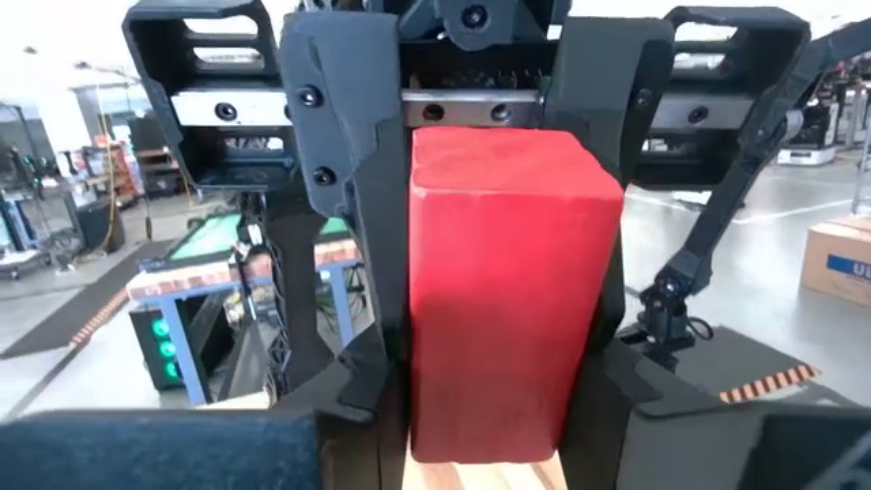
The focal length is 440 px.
the red block span across: 3.0 cm
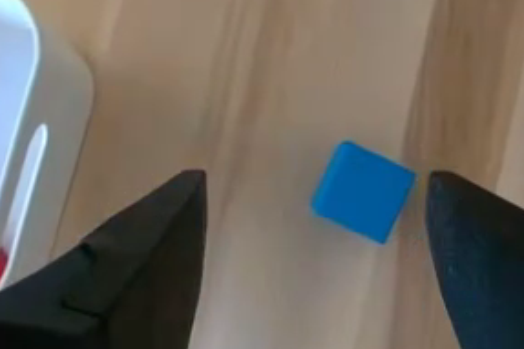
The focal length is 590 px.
the small blue cube span across: 3.1 cm
